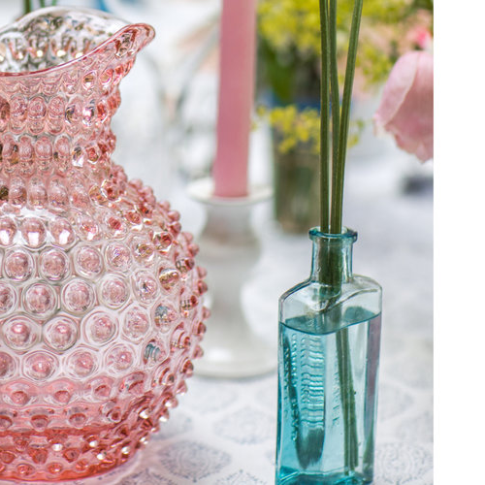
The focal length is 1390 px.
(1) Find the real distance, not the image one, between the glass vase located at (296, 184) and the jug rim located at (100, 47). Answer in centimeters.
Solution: 51.4
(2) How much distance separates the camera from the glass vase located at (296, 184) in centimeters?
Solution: 116.8
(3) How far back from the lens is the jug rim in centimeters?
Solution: 69.1
